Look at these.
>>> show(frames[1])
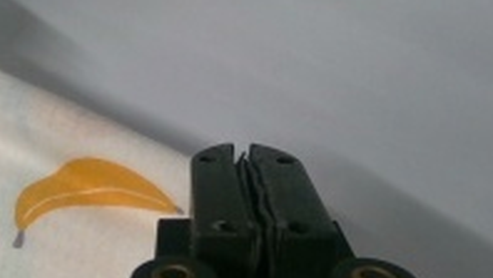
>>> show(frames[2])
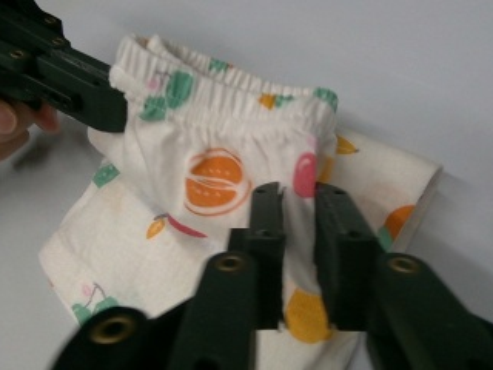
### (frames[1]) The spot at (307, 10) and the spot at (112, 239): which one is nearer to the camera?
The spot at (112, 239)

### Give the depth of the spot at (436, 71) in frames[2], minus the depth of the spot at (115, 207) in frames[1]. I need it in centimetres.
3.4 cm

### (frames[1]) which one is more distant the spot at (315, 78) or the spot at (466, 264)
The spot at (315, 78)

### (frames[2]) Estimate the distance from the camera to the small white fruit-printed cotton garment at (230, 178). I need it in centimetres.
~13.1 cm

